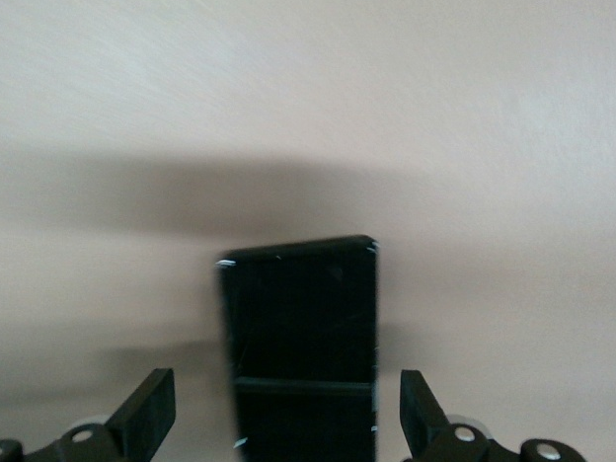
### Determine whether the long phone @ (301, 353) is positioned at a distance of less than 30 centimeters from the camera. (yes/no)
yes

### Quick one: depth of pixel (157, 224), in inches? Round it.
Depth: 6 inches.

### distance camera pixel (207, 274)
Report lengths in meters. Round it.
Its depth is about 0.16 meters.

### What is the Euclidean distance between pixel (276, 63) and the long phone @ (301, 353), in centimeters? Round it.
Looks like 12 centimeters.

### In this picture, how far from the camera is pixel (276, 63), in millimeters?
The depth is 148 millimeters.

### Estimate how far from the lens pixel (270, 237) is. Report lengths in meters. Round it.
That's 0.17 meters.

